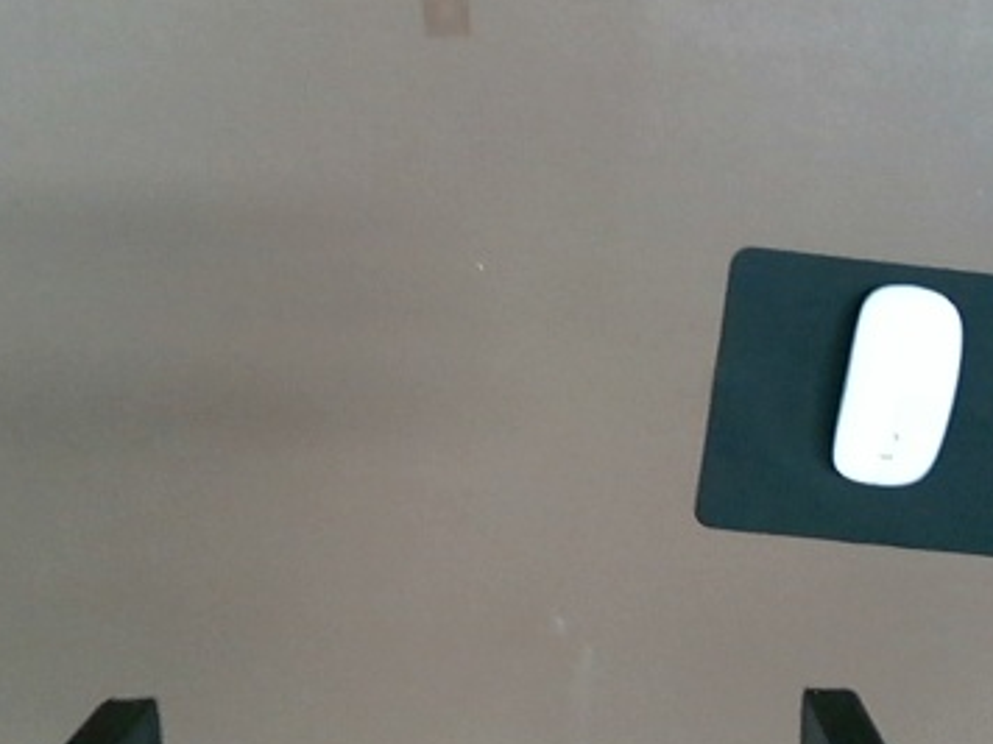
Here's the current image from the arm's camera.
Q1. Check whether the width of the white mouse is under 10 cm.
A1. Yes.

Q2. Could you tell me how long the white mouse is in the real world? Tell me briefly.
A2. 11.3 cm end to end.

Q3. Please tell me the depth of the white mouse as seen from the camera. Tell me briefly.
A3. Close to 58.2 cm.

